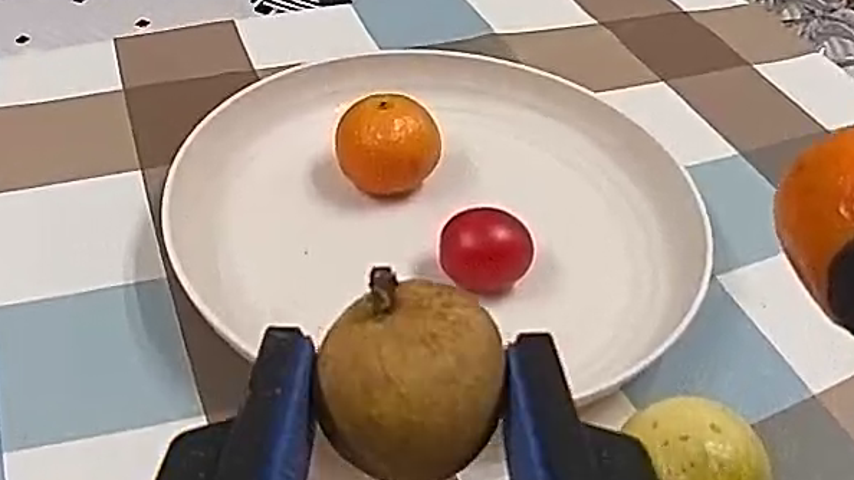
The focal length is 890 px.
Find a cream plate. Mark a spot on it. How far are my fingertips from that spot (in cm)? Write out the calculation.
Where the fingertips would meet: at (406, 355), depth ≈ 13.1 cm
Cream plate: at (269, 233), depth ≈ 32.5 cm
Ahead = object depth - fingertip depth = 32.5 - 13.1 = 19.4 cm
Right of the fingertips ≈ -5.1 cm
Down from the fingertips ≈ 0.6 cm
Distance = √(ahead² + right² + down²) = √(19.4² + (-5.1)² + 0.6²) = 20.1 cm
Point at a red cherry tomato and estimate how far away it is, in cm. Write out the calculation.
Position in the image: (485, 246)
Edge pixels: (439, 250), (534, 250)
Span in pixels = 534 - 439 = 95 px
Actual span ≈ 3.3 cm
Distance from the camera = focal length × actual span / span in pixels = 890 × 3.3 / 95 = 30.9 cm
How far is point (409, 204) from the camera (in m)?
0.35
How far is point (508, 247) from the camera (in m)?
0.30
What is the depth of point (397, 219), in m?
0.34
